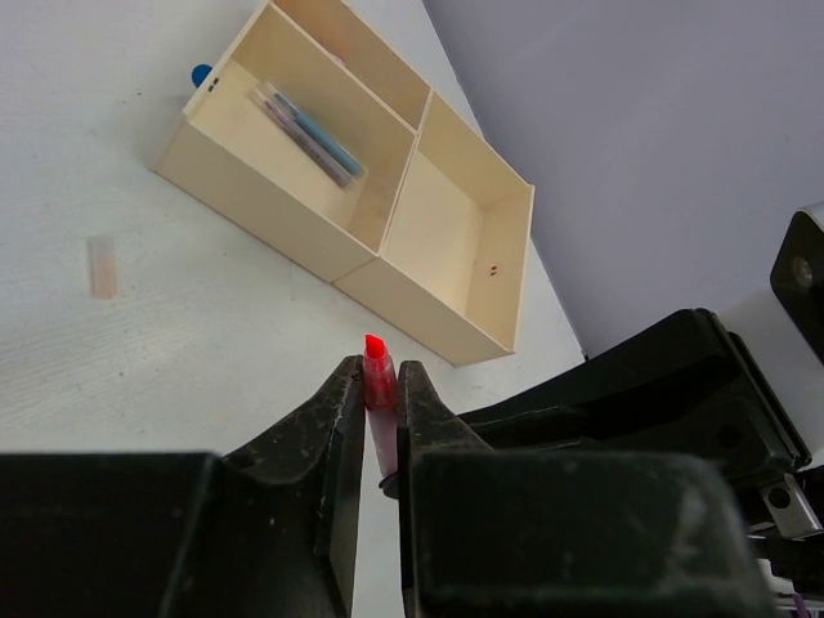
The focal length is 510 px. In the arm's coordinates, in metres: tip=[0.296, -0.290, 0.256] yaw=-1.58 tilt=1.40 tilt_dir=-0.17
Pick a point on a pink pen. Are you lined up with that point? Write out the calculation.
Pink pen: at (379, 370)
Where the gripper would land if lowered straight down: (137, 464)
Error right in the picture: about -0.011 m (measured parallel to the ground, though from here the point appears right of the landing spot)
Error up in the picture: about -0.006 m (measured parallel to the ground, though from here the point appears above the landing spot)
Picture right, in the arm's axes = (cos(yaw), sin(yaw)) = (cos(-1.58), sin(-1.58)) = (-0.009, -1.000)
Picture up, in the arm's axes = (-sin(yaw), cos(yaw)) = (1.000, -0.009)
Move = error right * picture right + error up * picture up = -0.011 * (-0.009, -1.000) + (-0.006) * (1.000, -0.009) = (-0.006, 0.011) m
Goal = tip + move = (0.296, -0.290) + (-0.006, 0.011) = (0.290, -0.279) m
Length of the move = sqrt((-0.006)^2 + 0.011^2) = 0.013 m
Lined up (within 0.02 m)? 0.013 < 0.02, so yes
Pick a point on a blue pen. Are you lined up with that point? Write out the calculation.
Blue pen: at (307, 122)
Where the gripper would land if lowered straight down: (137, 464)
Error right in the picture: about 0.069 m
Error up in the picture: about 0.309 m
Picture right, in the arm's axes = (cos(yaw), sin(yaw)) = (cos(-1.58), sin(-1.58)) = (-0.009, -1.000)
Picture up, in the arm's axes = (-sin(yaw), cos(yaw)) = (1.000, -0.009)
Move = error right * picture right + error up * picture up = 0.069 * (-0.009, -1.000) + 0.309 * (1.000, -0.009) = (0.308, -0.072) m
Goal = tip + move = (0.296, -0.290) + (0.308, -0.072) = (0.604, -0.362) m
Length of the move = sqrt(0.308^2 + (-0.072)^2) = 0.316 m
Lined up (within 0.02 m)? 0.316 >= 0.02, so no
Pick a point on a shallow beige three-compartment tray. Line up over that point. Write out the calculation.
Shallow beige three-compartment tray: at (425, 241)
Where the gripper would land if lowered straight down: (137, 464)
Error right in the picture: about 0.229 m
Error up in the picture: about 0.256 m
Picture right, in the arm's axes = (cos(yaw), sin(yaw)) = (cos(-1.58), sin(-1.58)) = (-0.009, -1.000)
Picture up, in the arm's axes = (-sin(yaw), cos(yaw)) = (1.000, -0.009)
Move = error right * picture right + error up * picture up = 0.229 * (-0.009, -1.000) + 0.256 * (1.000, -0.009) = (0.254, -0.231) m
Goal = tip + move = (0.296, -0.290) + (0.254, -0.231) = (0.550, -0.521) m
Length of the move = sqrt(0.254^2 + (-0.231)^2) = 0.343 m
Lined up already (within 0.02 m)? 0.343 >= 0.02, so no
